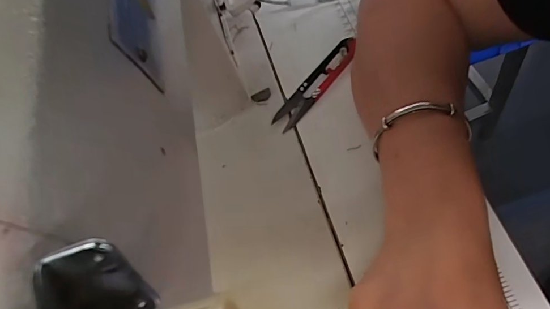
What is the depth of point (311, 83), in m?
0.339
